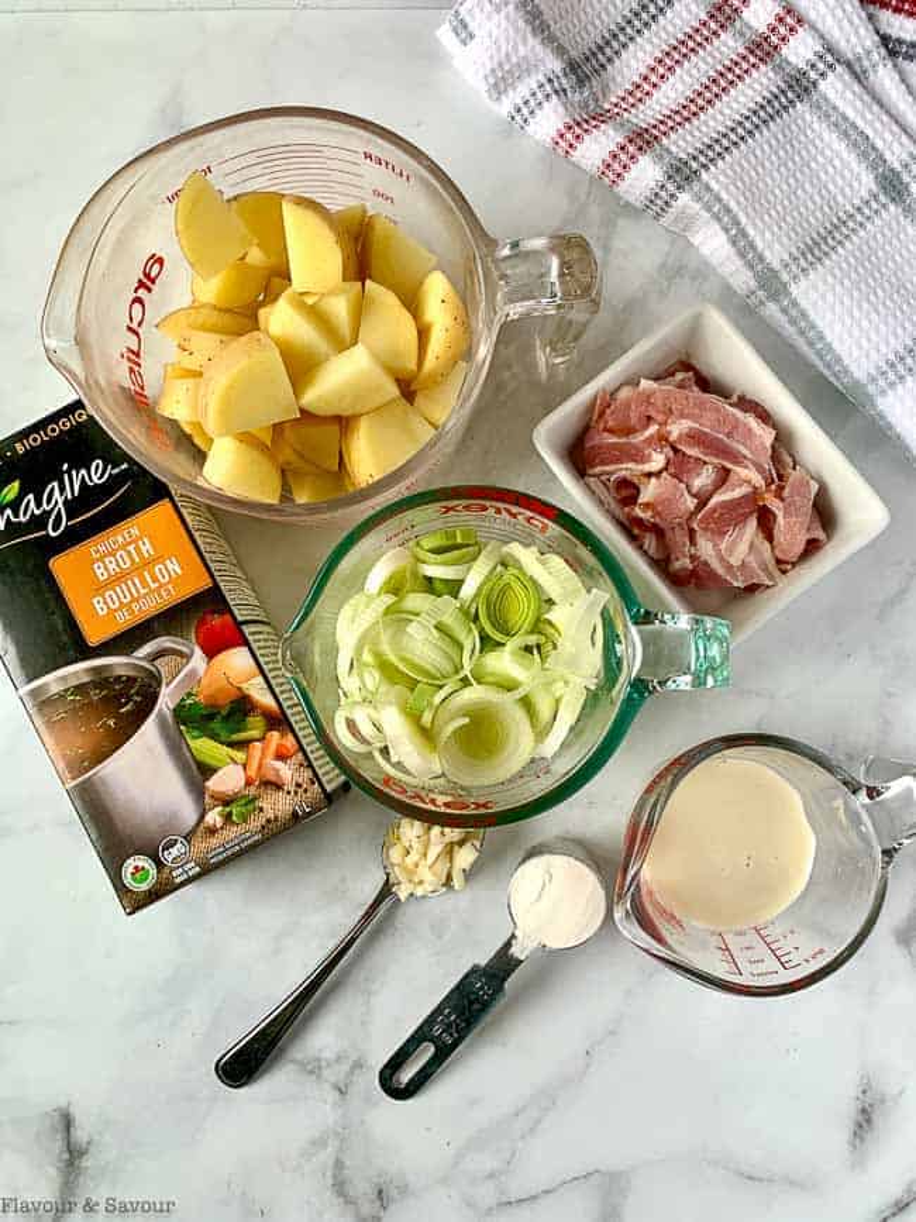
Estimate how far from the lens the metal tablespoon measure at pixel (534, 909) is. Reply in plain English.

Estimated at 74.7 cm.

I'd like the distance from the camera to point (723, 828). Reply in plain English.

Somewhere near 73.9 cm.

Would you say the white square bowl at pixel (794, 430) lies more than 40 cm from where the camera is? (yes/no)

yes

